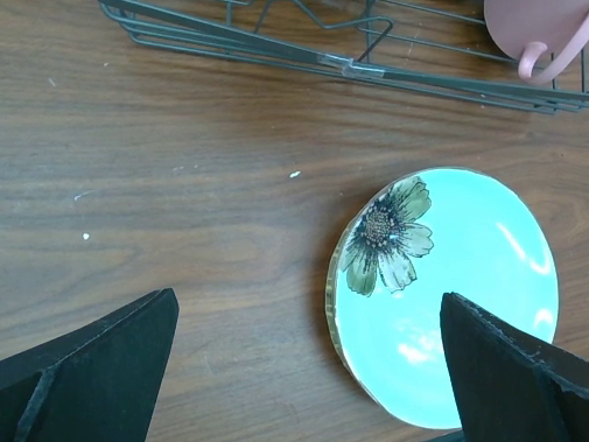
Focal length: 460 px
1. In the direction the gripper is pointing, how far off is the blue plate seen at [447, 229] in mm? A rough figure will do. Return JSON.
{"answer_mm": 162}
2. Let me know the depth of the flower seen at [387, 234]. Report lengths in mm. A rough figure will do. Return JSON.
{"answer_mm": 347}
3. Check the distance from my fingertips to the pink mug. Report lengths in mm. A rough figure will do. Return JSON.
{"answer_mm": 325}
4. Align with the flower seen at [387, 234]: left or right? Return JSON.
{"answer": "right"}
